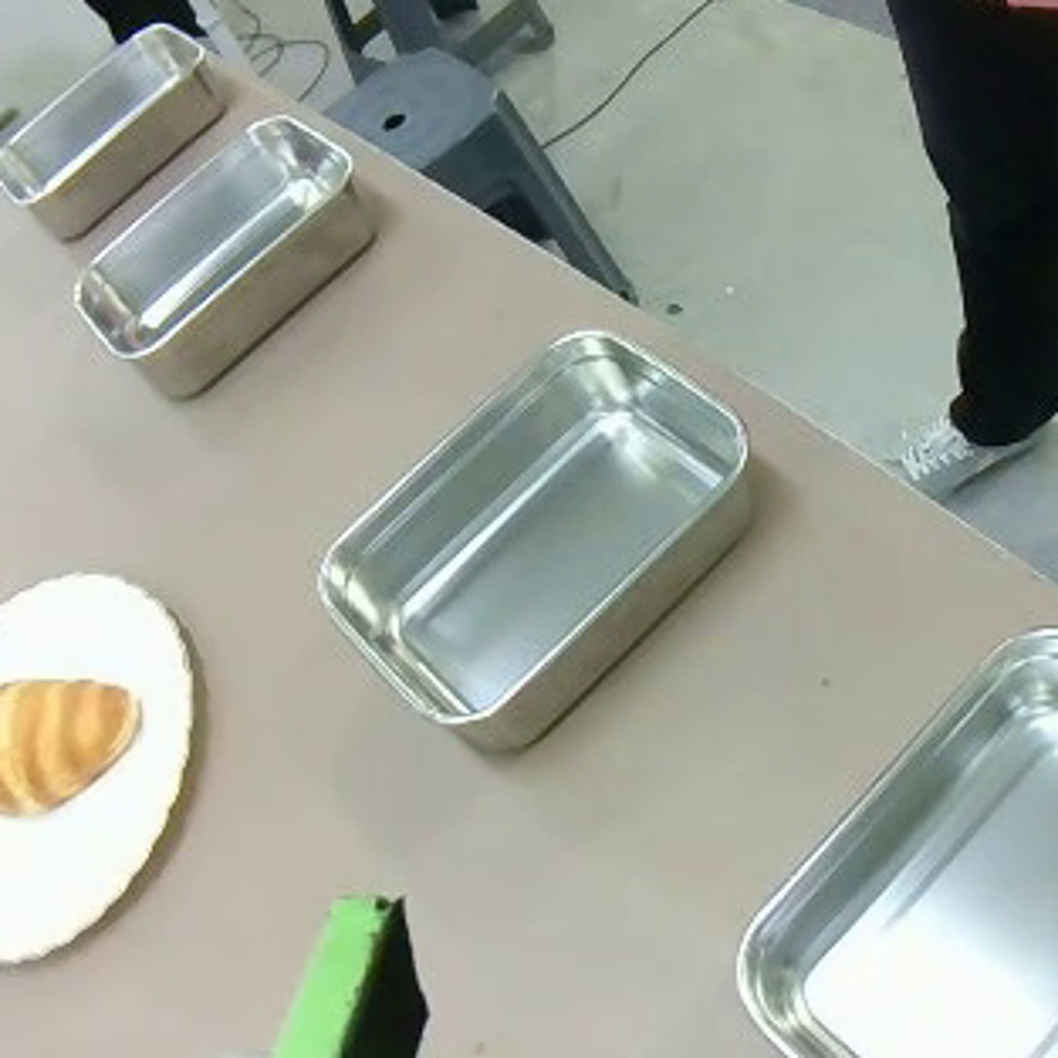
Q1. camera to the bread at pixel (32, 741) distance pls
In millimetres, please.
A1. Approximately 566 millimetres.

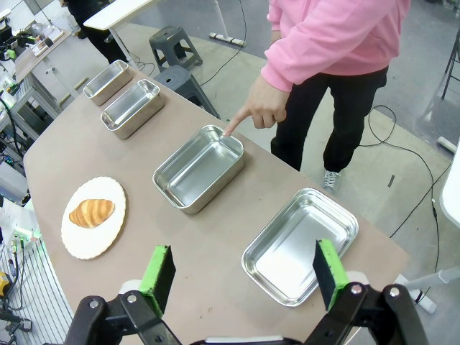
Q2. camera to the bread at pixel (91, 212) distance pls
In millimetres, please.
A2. Approximately 563 millimetres.

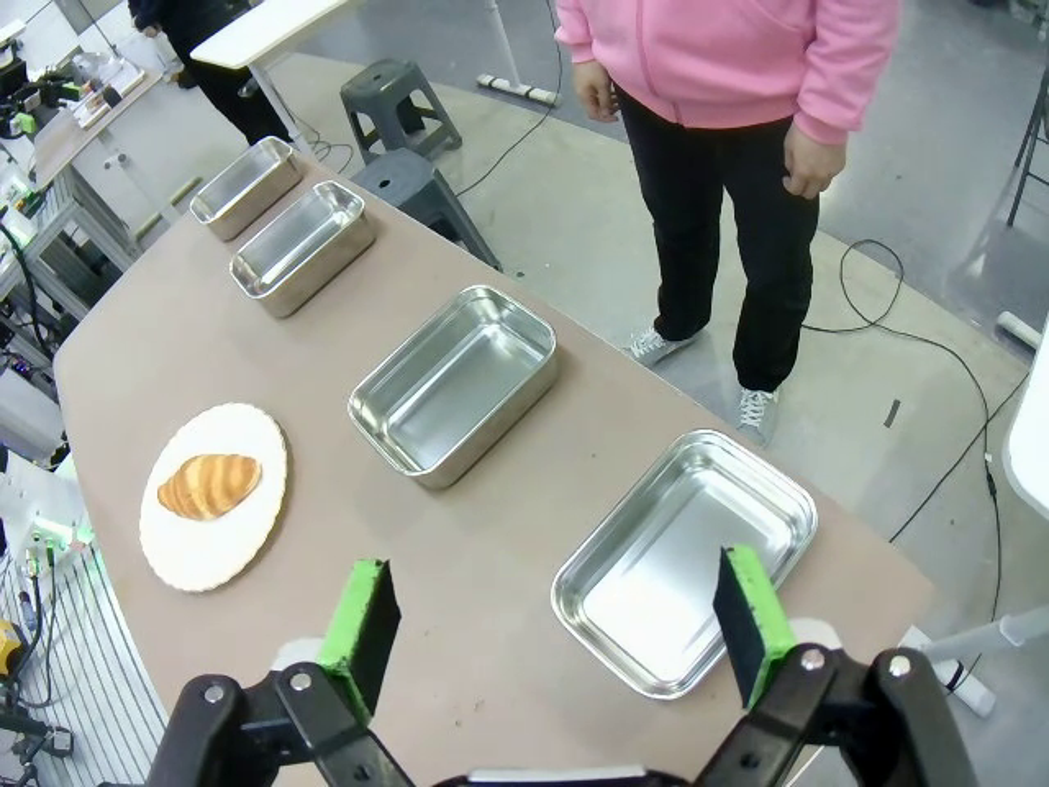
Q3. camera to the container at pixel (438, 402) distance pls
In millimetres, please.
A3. Approximately 578 millimetres.

